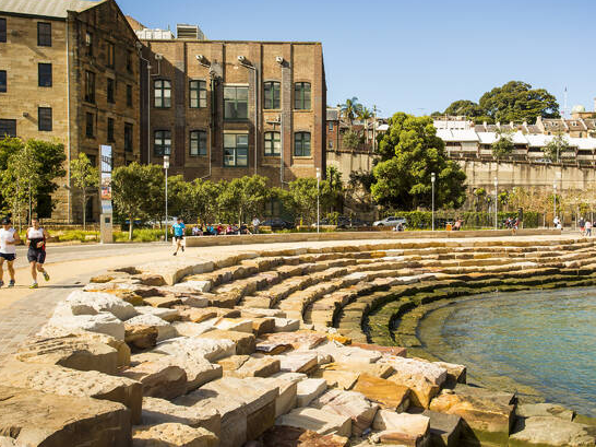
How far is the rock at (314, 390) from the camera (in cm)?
588.7
